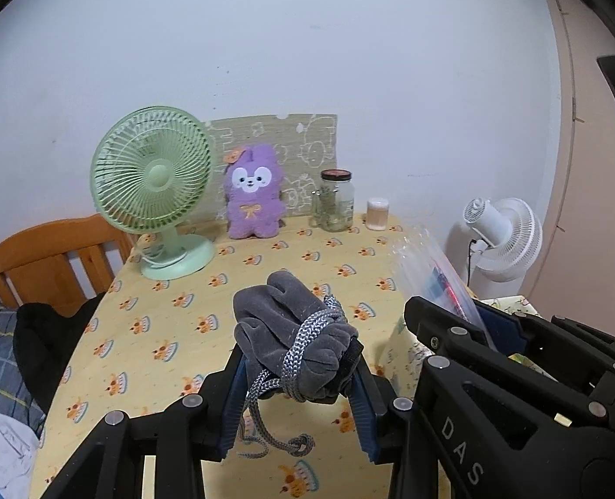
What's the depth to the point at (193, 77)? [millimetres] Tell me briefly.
The estimated depth of the point at (193, 77) from the camera is 508 millimetres.

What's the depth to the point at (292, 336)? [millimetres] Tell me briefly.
The estimated depth of the point at (292, 336) from the camera is 96 millimetres.

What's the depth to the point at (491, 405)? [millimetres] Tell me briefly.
The estimated depth of the point at (491, 405) from the camera is 46 millimetres.

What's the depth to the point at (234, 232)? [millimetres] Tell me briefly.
The estimated depth of the point at (234, 232) from the camera is 610 millimetres.

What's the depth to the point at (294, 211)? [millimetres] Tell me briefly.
The estimated depth of the point at (294, 211) from the camera is 728 millimetres.

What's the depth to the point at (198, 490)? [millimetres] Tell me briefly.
The estimated depth of the point at (198, 490) from the camera is 38 millimetres.

